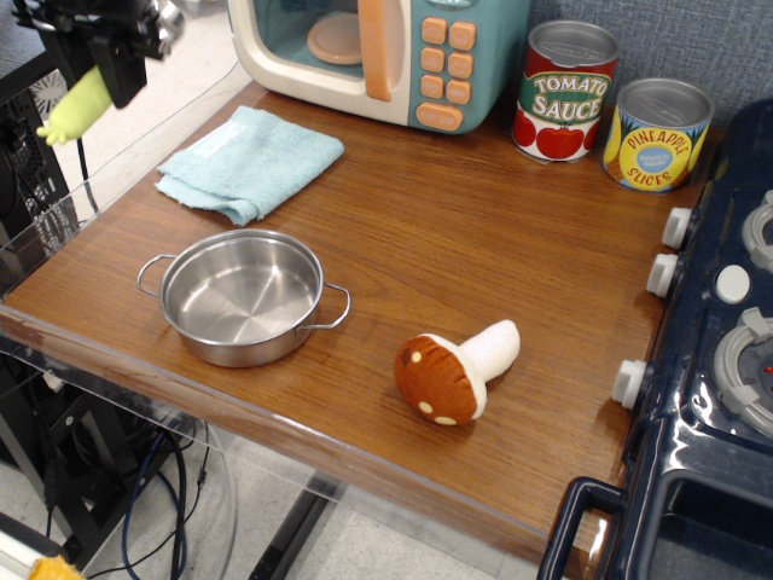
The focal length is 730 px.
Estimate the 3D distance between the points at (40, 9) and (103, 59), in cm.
4.6
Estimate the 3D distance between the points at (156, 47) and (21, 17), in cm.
9.4
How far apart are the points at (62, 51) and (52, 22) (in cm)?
1.6
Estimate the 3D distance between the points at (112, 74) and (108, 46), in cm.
2.0
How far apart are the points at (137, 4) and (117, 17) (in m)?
0.013
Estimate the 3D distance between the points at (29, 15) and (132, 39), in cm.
6.9
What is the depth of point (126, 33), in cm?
41.3
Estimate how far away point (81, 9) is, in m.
0.395
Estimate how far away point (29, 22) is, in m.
0.430
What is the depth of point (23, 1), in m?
0.425
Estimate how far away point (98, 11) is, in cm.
39.5
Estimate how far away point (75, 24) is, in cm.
41.8
